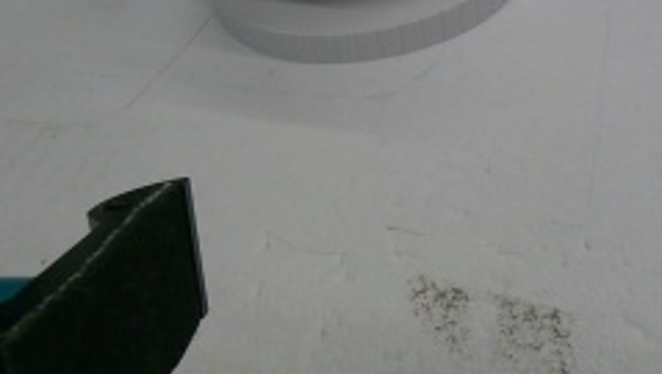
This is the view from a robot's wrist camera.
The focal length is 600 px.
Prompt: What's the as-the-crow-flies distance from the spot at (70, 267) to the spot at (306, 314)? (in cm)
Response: That's roughly 12.7cm.

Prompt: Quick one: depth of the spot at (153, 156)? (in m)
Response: The camera is 0.260m from the spot at (153, 156).

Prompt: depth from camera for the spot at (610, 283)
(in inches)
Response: Looks like 6.9in.

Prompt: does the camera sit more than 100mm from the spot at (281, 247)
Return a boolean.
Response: true

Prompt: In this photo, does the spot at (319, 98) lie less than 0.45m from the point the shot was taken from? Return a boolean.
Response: true

